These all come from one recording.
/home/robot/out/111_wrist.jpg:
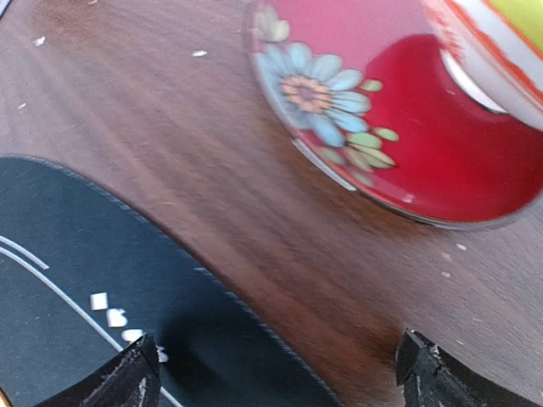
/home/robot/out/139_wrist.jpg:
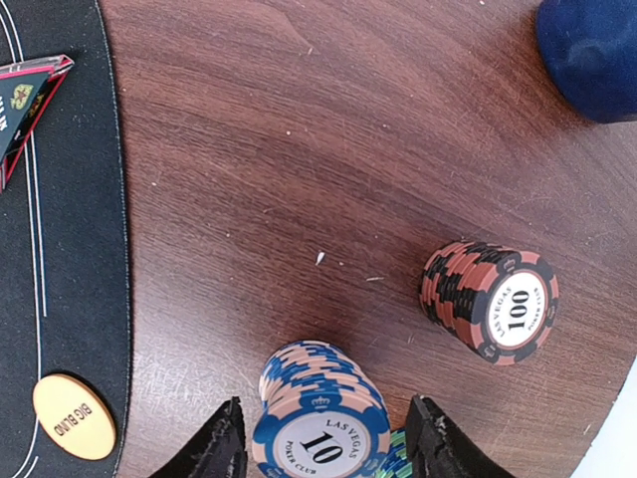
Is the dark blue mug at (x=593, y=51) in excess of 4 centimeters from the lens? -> yes
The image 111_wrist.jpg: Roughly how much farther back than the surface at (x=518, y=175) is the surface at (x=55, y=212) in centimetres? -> approx. 2.1 centimeters
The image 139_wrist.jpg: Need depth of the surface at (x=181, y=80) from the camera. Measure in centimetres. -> approx. 11.8 centimeters
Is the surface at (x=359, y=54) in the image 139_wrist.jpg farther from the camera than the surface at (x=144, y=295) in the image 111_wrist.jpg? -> yes
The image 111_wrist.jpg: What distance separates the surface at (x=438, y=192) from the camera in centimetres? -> approx. 8.9 centimeters
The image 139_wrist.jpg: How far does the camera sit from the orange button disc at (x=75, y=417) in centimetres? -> approx. 11.4 centimeters
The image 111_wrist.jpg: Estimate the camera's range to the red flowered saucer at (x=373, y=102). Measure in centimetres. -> approx. 10.4 centimeters
